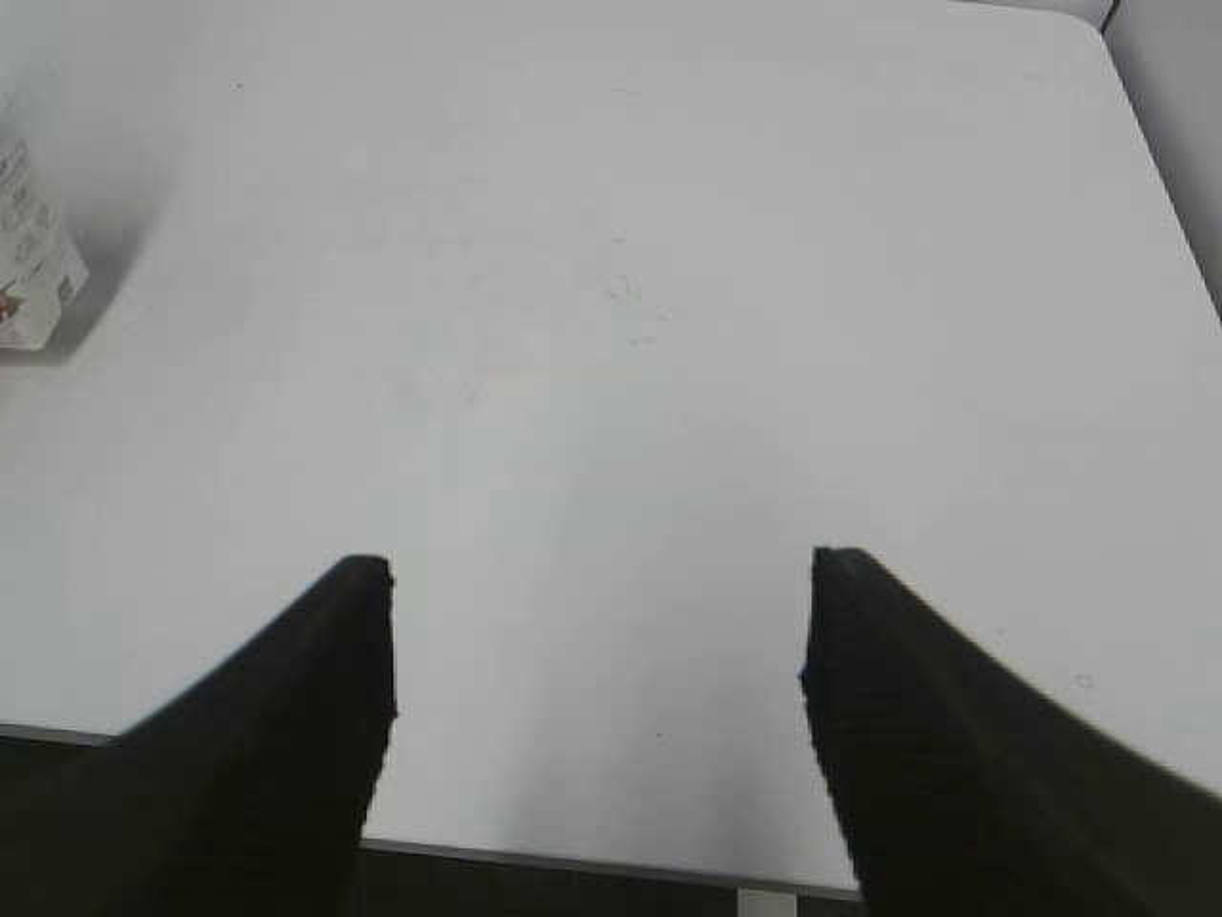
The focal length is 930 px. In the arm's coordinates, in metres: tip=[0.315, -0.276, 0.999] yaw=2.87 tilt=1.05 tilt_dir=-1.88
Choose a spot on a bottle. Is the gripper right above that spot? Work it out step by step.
Bottle: at (31, 247)
Where the gripper would land: (552, 912)
Offset right in the image ≈ -0.217 m
Offset up in the image ≈ 0.239 m
Image right, in the arm's axes = (cos(yaw), sin(yaw)) = (cos(2.87), sin(2.87)) = (-0.963, 0.268)
Image up, in the arm's axes = (-sin(yaw), cos(yaw)) = (-0.268, -0.963)
Move = offset right × image right + offset up × image up = -0.217 × (-0.963, 0.268) + 0.239 × (-0.268, -0.963) = (0.145, -0.288) m
Target = tip + move = (0.315, -0.276) + (0.145, -0.288) = (0.460, -0.564) m
Distance to move = √(0.145² + (-0.288)²) = 0.322 m
Lined up (within 0.02 m)? 0.322 ≥ 0.02, so no
